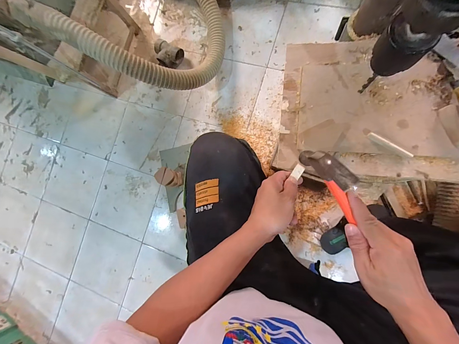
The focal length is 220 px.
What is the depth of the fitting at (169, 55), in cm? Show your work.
Edges: (154, 45), (183, 60)
True span ≈ 14.8 cm
Span in pixels = sqrt((183 - 154)^2 + (60 - 45)^2) = 33 px
Distance from the camera = focal length * true span / span in pixels = 220 * 14.8 / 33 = 98.7 cm
